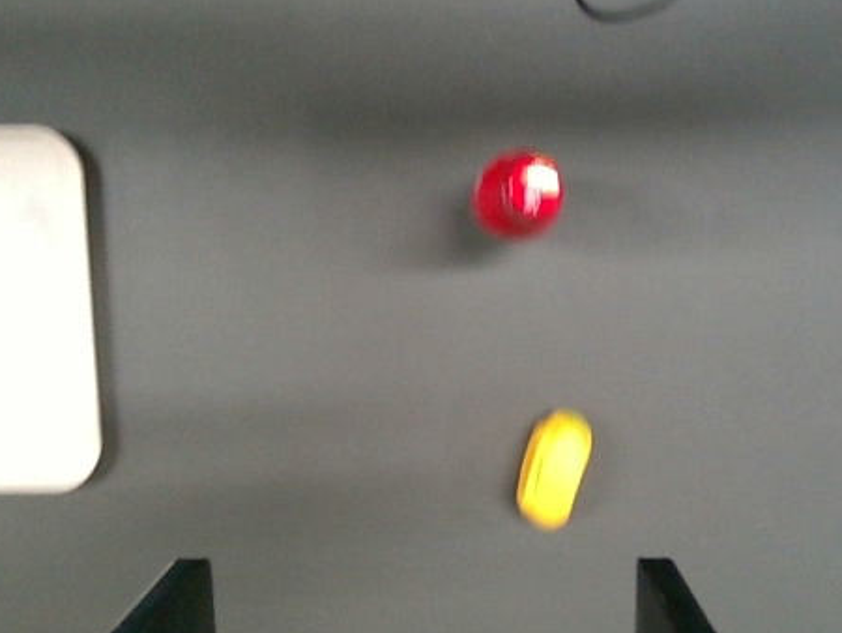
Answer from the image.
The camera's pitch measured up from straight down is 6°.
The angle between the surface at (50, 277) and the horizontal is 1°.
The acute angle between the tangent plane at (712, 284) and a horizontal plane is 0°.
